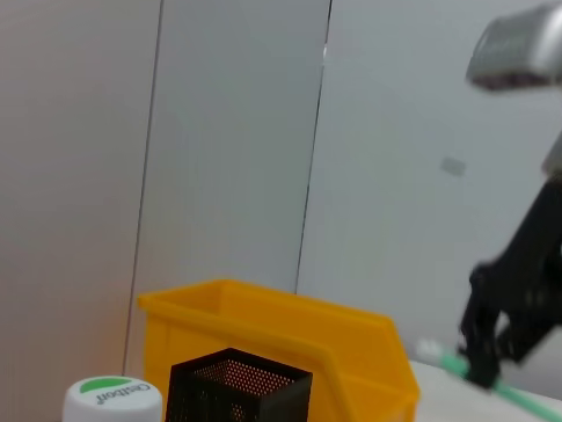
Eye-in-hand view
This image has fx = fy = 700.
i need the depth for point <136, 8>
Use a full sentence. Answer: The distance between the lens and point <136, 8> is 24.6 in.
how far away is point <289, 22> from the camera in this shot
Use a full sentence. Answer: Point <289, 22> has a depth from the camera of 35.8 in.
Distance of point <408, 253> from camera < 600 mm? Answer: no
